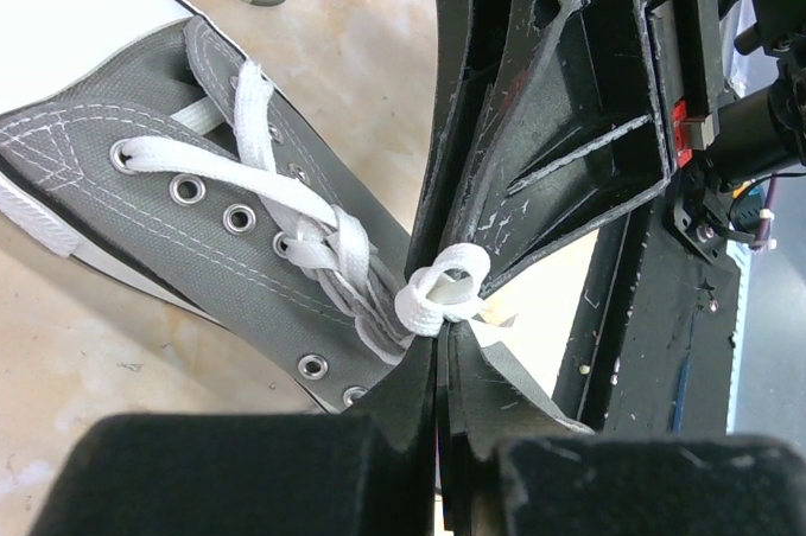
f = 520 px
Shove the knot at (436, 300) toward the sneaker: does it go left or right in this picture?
left
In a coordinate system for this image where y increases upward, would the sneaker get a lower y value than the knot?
no
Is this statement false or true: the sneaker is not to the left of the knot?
false
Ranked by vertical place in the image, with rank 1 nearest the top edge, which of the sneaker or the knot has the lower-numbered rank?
the sneaker
